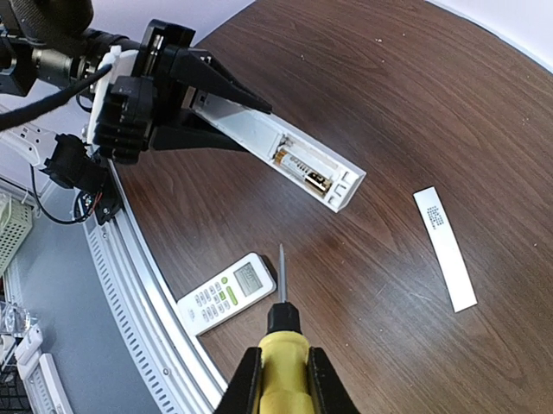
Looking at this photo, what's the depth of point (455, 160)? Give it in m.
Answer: That's 0.333 m.
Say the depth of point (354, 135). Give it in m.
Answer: 0.391 m, roughly.
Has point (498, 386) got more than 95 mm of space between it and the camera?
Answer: yes
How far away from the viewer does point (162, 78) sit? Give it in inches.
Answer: Looks like 6.8 in.
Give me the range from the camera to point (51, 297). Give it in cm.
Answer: That's 48.6 cm.
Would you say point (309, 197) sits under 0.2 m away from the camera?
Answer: no
